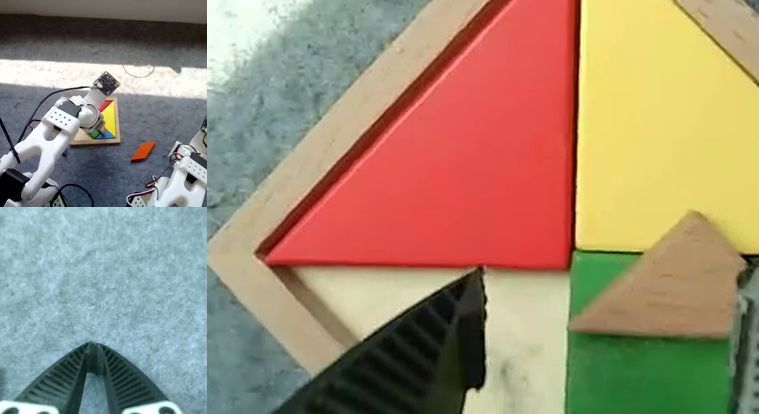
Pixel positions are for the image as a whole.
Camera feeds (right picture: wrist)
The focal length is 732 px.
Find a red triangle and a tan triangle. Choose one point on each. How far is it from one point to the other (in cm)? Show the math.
Red triangle: pixel (488, 153), depth ≈ 15.5 cm
Tan triangle: pixel (664, 281), depth ≈ 14.8 cm
Gap across the image ≈ 4.4 cm
Depth gap = 15.5 − 14.8 = 0.7 cm
Total distance = √(gap across the image² + depth gap²) = √(4.4² + 0.7²) = 4.5 cm
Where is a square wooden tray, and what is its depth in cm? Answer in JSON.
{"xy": [392, 88], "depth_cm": 15.9}
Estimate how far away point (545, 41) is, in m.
0.152
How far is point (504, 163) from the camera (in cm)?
15.4
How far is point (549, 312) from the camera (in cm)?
16.2
